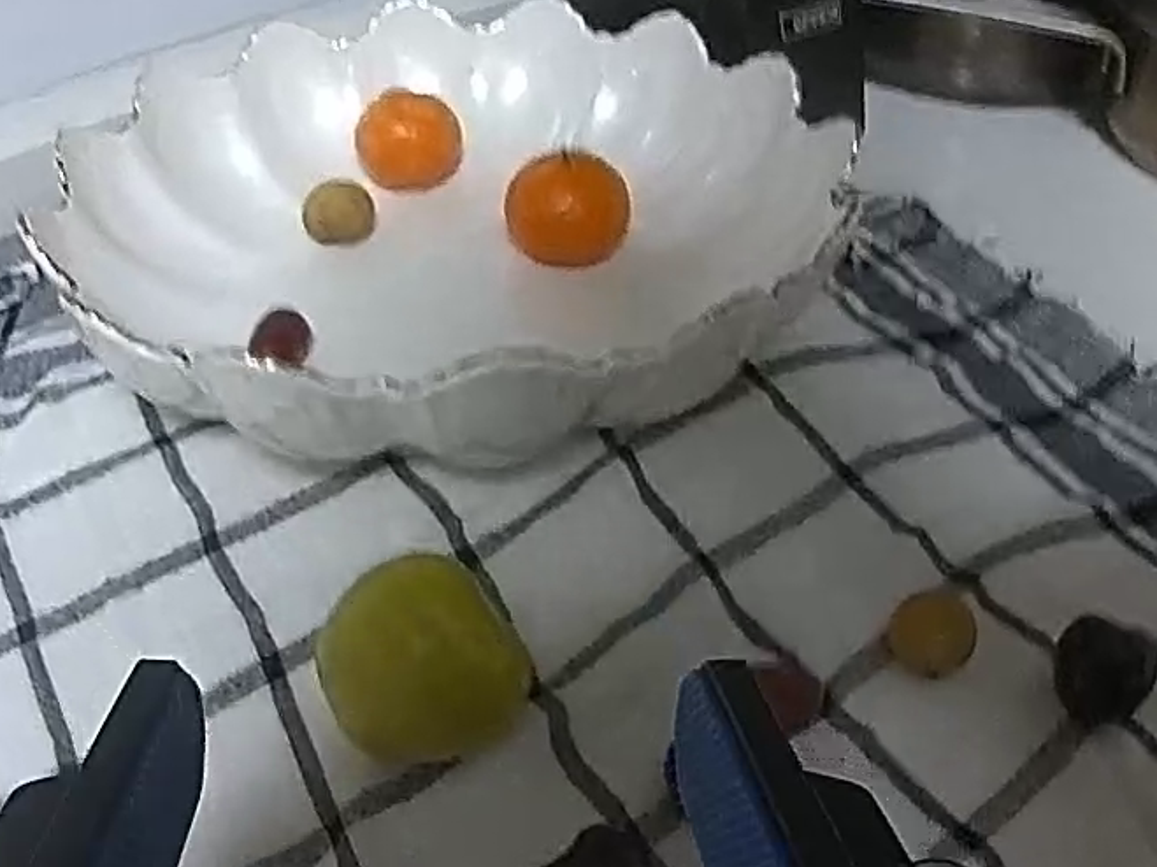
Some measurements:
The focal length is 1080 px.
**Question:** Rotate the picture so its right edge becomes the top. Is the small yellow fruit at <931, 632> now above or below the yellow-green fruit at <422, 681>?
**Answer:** Above.

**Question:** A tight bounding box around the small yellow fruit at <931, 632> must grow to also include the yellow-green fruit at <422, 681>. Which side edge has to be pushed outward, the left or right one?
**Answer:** Left.

